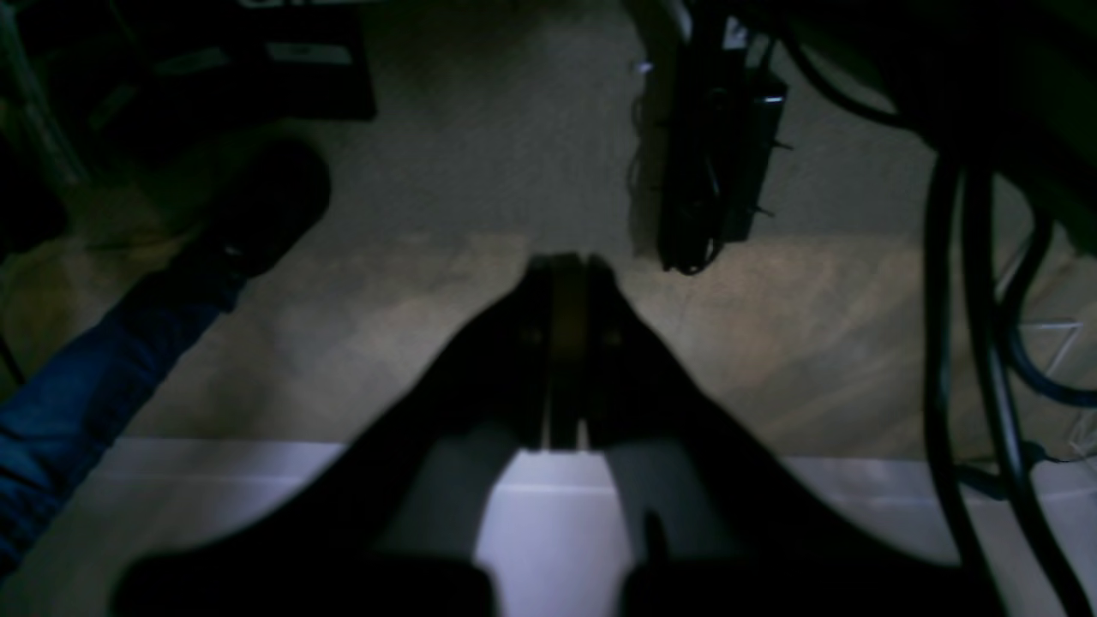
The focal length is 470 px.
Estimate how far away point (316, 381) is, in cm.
107.8
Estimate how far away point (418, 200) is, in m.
0.76
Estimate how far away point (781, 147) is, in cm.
67.3
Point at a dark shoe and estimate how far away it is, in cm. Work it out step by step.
Pixel: (272, 204)
Edge pixels: (224, 254), (319, 157)
Apparent span = √((319 - 224)² + (254 - 157)²) = 136 px
True span ≈ 20.0 cm
Distance = focal length · true span / apparent span = 470 · 20.0 / 136 = 69.1 cm
